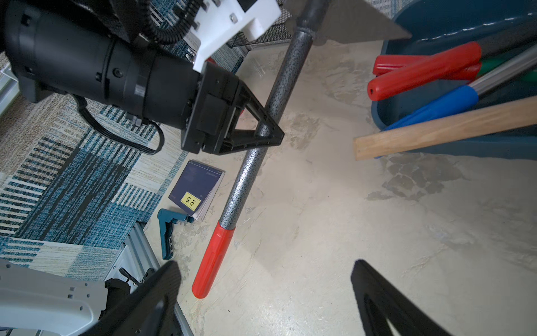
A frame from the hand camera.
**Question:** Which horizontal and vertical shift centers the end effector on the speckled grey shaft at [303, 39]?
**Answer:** right: 38 mm; up: 111 mm

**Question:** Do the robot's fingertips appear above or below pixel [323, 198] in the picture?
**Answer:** below

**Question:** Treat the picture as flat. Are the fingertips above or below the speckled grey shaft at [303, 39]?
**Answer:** below

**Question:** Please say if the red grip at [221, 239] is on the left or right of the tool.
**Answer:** left

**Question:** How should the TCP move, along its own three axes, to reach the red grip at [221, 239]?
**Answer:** left: 60 mm; down: 104 mm; forward: 119 mm

